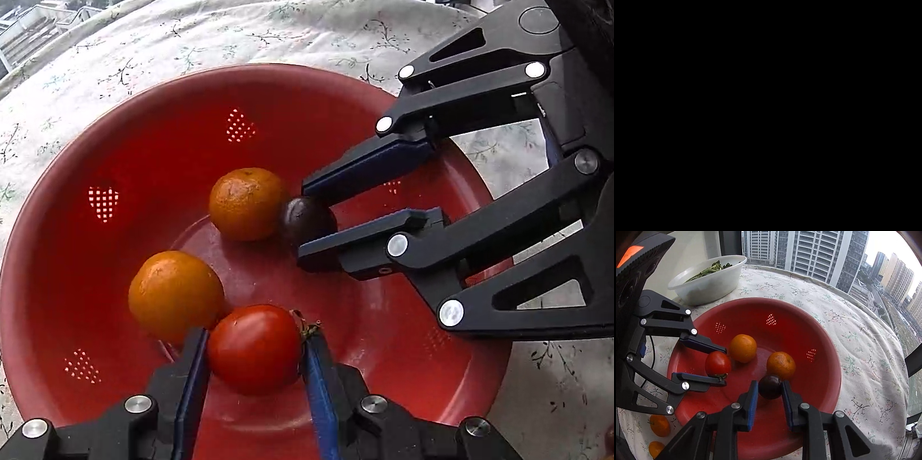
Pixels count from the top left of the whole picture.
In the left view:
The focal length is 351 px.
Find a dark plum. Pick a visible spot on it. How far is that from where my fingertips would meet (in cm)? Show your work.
Where the fingertips would meet: at (255, 342), depth ~ 13.1 cm
Dark plum: at (306, 222), depth ~ 15.8 cm
Ahead = object depth - fingertip depth = 15.8 - 13.1 = 2.7 cm
Right of the fingertips ~ 2.3 cm
Down from the fingertips ~ -4.8 cm
Distance = sqrt(ahead**2 + right**2 + down**2) = sqrt(2.7**2 + 2.3**2 + (-4.8)**2) = 6.0 cm
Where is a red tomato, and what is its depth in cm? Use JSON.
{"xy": [255, 348], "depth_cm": 10.8}
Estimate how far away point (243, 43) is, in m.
0.302
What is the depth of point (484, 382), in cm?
9.6
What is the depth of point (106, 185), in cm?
17.4
